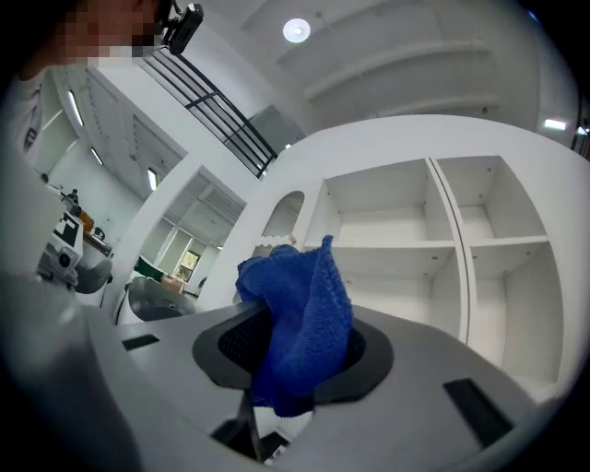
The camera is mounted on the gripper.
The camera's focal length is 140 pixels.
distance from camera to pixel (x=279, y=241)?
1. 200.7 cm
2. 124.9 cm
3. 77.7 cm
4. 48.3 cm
4
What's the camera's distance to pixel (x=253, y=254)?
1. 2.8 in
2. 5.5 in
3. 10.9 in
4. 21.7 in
4
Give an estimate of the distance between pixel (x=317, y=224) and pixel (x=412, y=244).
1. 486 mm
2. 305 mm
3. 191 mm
2
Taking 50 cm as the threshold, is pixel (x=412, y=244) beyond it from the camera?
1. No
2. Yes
1
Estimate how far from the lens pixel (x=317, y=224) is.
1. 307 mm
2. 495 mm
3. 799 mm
2
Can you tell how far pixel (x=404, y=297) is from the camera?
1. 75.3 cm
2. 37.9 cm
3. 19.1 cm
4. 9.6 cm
2
